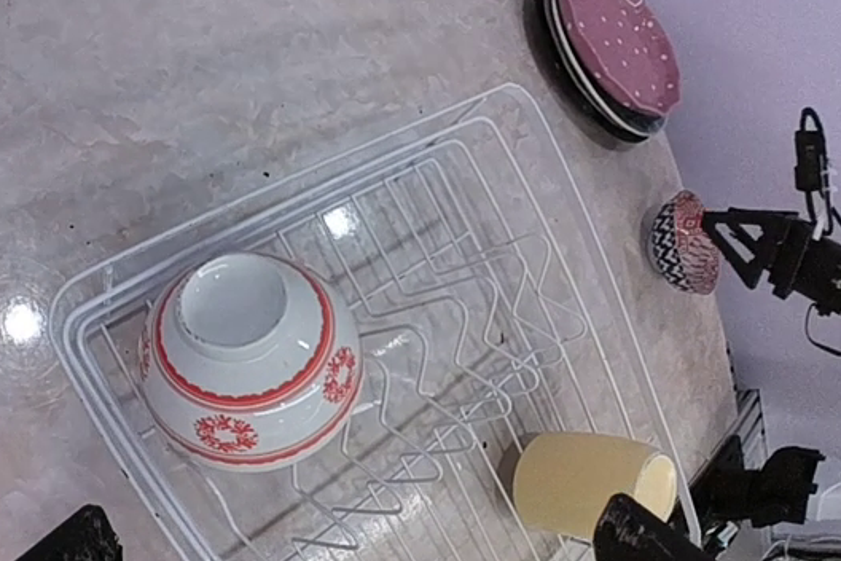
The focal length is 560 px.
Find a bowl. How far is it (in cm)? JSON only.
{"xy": [247, 353], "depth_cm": 22.0}
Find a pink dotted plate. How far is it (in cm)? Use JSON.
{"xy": [620, 42], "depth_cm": 52.9}
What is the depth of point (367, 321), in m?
0.382
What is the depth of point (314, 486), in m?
0.340
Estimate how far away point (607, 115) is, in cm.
51.7
